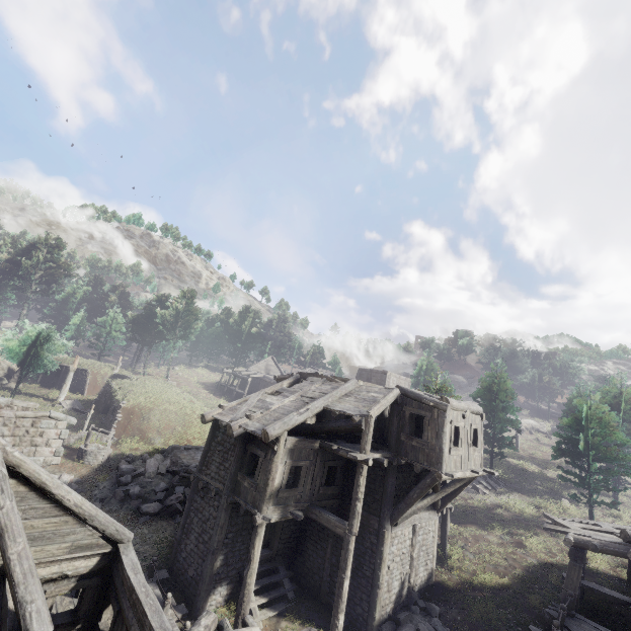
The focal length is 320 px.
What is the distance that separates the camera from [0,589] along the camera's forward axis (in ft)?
26.0

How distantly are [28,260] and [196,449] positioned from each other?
136 feet

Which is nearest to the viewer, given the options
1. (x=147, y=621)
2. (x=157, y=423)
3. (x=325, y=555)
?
(x=147, y=621)

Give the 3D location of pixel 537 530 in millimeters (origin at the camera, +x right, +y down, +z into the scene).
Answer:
(15127, 14746, 21785)

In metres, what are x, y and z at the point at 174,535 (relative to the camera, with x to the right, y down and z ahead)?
(-7.48, 11.77, 17.09)

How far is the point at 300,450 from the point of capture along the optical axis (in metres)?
14.0

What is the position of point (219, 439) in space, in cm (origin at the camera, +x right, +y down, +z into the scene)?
(-465, 606, 1562)

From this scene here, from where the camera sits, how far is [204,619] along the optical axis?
735 cm

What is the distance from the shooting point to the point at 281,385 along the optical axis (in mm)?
19070

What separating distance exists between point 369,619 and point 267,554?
200 inches

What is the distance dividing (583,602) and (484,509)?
30.6 feet

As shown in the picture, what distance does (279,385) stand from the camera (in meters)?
19.0

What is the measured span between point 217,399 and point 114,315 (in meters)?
25.5

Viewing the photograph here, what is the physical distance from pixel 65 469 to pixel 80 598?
1380cm

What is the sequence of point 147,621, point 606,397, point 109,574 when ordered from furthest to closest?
point 606,397, point 109,574, point 147,621

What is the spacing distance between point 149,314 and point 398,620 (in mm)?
47504

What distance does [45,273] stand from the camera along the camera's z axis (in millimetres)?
49591

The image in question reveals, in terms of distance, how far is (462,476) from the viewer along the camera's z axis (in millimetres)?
14229

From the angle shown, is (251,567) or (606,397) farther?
(606,397)

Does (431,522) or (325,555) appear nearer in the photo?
(325,555)

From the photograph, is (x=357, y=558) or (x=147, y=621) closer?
(x=147, y=621)

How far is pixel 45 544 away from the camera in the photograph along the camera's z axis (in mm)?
8874

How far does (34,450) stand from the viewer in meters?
15.3
